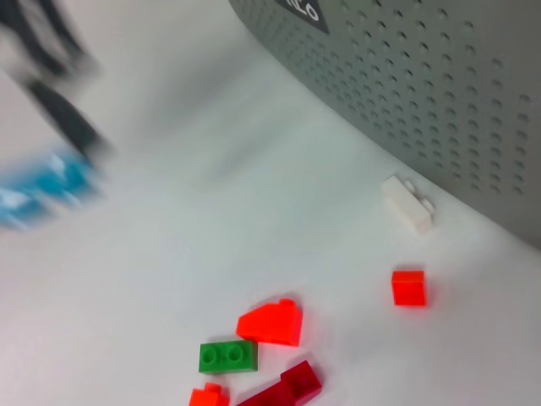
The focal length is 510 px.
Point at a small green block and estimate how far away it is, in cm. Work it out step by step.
Pixel: (232, 355)
Edge pixels: (199, 359), (257, 354)
Size in the image = √((257 − 199)² + (359 − 354)²) = 58 px
Real size ≈ 3.2 cm
Depth = focal length × real size / size in the image = 510 × 3.2 / 58 = 28.1 cm
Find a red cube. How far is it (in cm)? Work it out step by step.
Pixel: (408, 281)
Edge pixels: (409, 270), (409, 305)
Size in the image = 305 − 270 = 35 px
Real size ≈ 1.8 cm
Depth = focal length × real size / size in the image = 510 × 1.8 / 35 = 26.2 cm
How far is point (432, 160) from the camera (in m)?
0.257
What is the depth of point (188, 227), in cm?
34.1
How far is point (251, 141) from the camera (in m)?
0.354
